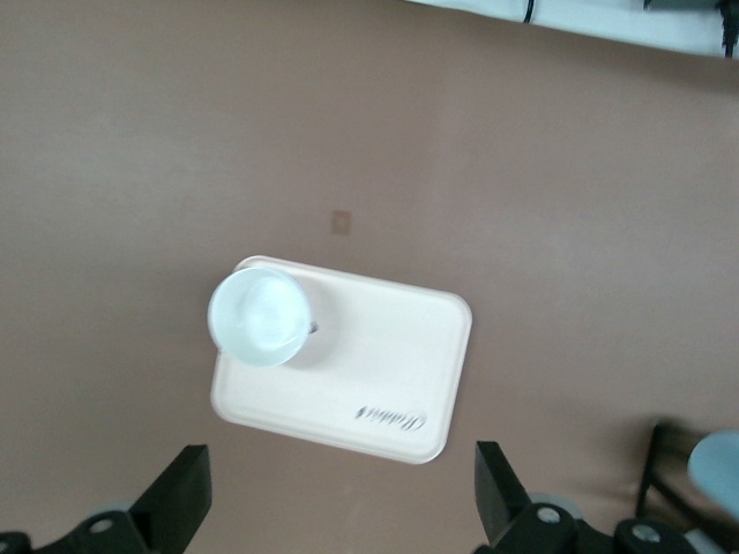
1. Give the depth of pixel <455, 224> relative to the camera.
21.9 inches
2. In this picture, how far from the camera is pixel <667, 118>?
20.9 inches
3. In this picture, how far from the camera is pixel <355, 241>?
22.2 inches
4. In this picture, how far from the camera is pixel <341, 454>?
22.9 inches
5. Determine the distance from pixel <46, 80> to pixel <667, 118>.
30.9 inches
